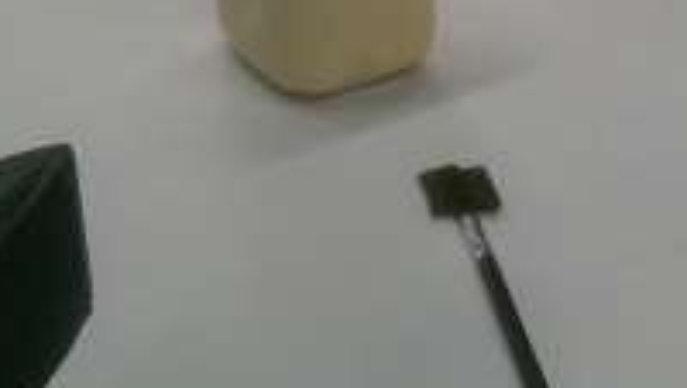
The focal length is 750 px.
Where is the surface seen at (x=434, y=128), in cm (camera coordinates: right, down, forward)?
(3.7, -2.7, 30.4)

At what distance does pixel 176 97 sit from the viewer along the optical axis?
0.314 metres

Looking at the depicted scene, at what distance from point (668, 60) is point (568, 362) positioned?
0.205 m

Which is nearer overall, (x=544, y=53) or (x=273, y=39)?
(x=273, y=39)

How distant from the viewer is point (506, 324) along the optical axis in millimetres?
223

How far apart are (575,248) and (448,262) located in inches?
1.74

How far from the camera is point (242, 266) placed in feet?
0.786

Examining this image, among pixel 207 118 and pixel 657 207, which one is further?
pixel 207 118

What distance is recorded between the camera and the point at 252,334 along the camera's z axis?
0.219 m

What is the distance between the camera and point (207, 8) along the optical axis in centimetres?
38.4

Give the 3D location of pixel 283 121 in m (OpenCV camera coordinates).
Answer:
(-0.024, -0.030, 0.303)

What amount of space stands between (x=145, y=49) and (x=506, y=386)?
22.9 centimetres

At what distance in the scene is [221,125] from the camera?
0.300m

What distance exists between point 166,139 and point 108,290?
80 millimetres

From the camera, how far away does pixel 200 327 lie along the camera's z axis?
0.220 m

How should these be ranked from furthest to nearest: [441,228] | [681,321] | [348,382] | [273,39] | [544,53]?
[544,53] → [273,39] → [441,228] → [681,321] → [348,382]

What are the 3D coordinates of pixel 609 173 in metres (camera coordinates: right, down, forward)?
(0.102, -0.008, 0.283)

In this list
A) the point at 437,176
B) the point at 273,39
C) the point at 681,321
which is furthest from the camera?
the point at 273,39

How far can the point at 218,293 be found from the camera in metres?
0.230

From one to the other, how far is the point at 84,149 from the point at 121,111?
0.089ft

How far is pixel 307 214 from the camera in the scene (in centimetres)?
26.0

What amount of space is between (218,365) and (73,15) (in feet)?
0.770
